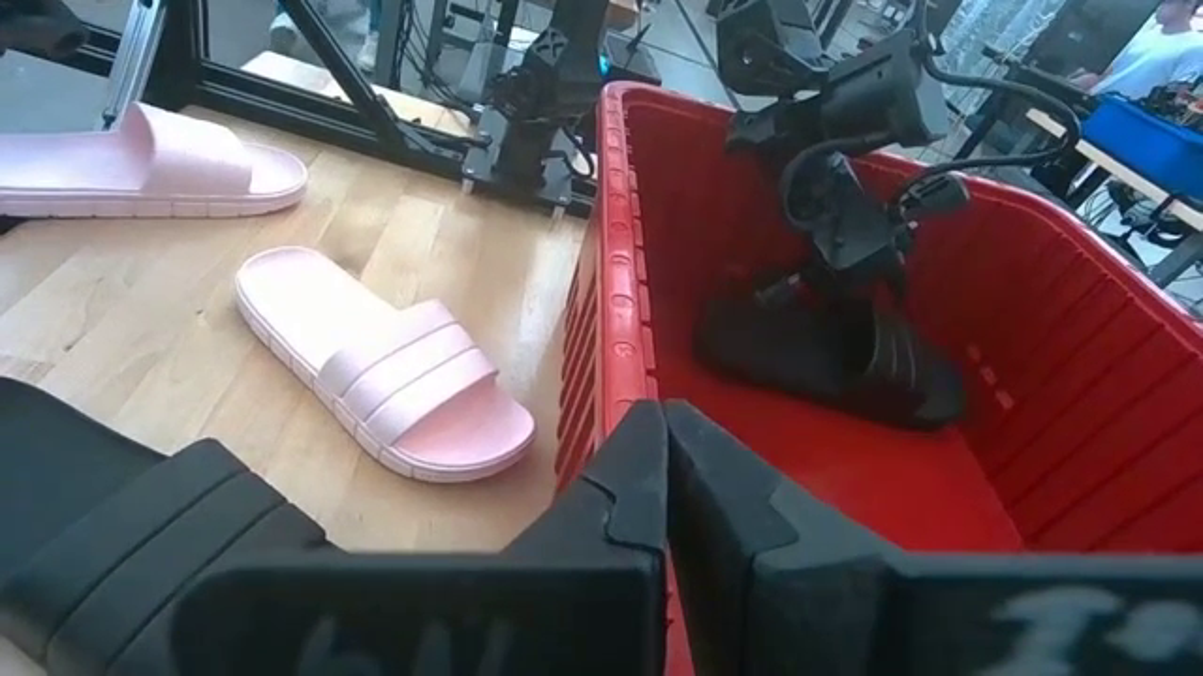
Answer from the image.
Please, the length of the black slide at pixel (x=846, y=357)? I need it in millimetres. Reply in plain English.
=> Tip to tip, the black slide at pixel (x=846, y=357) measures about 265 mm.
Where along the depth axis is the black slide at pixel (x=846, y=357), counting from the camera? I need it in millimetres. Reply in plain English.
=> The black slide at pixel (x=846, y=357) lies at roughly 562 mm from the camera.
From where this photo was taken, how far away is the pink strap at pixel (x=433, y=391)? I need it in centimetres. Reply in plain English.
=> In this image, the depth of the pink strap at pixel (x=433, y=391) is roughly 39.1 cm.
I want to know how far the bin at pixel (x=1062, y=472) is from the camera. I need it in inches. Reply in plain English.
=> From the lens, the bin at pixel (x=1062, y=472) is about 19.6 in away.
